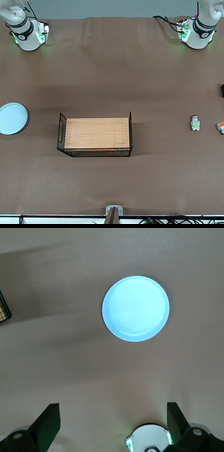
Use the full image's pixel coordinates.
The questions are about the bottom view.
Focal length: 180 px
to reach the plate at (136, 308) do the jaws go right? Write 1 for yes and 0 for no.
1

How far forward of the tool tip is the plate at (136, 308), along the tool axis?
Approximately 15 in

